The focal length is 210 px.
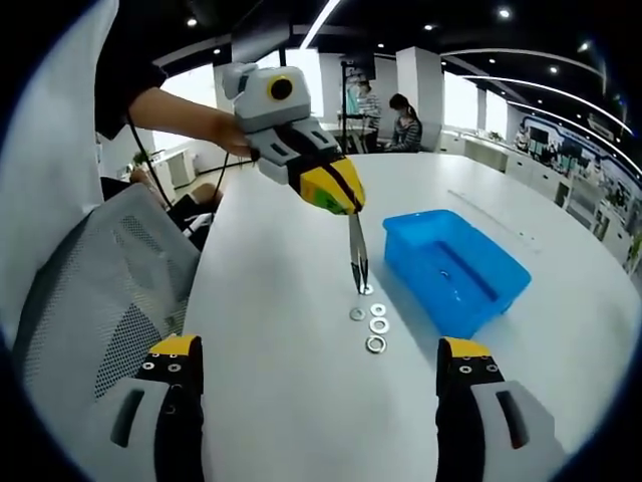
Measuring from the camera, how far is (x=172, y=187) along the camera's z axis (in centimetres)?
287.7

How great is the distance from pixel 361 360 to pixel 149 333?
0.755ft

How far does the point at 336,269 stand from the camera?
260 millimetres

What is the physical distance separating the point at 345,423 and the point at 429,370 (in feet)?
0.276

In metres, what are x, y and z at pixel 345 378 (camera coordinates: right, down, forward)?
(0.019, 0.109, 0.149)

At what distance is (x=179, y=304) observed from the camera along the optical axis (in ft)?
0.757

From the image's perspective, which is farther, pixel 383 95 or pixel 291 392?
pixel 383 95

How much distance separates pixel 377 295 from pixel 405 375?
9.5 centimetres

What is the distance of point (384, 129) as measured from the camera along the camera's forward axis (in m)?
2.578

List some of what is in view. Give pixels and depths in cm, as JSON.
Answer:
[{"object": "washer", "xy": [366, 290], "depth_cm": 22.9}, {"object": "tweezers", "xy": [358, 251], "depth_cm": 18.4}]

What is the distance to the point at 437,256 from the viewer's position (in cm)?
26.2

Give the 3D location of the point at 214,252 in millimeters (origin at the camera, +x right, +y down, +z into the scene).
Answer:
(-170, 12, 305)

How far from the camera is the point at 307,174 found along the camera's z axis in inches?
6.26

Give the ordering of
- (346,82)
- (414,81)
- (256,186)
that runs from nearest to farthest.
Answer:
(256,186), (346,82), (414,81)

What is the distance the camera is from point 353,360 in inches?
6.35

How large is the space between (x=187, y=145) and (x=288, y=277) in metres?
4.840

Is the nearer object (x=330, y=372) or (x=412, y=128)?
(x=330, y=372)

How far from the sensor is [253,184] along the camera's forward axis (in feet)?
1.885
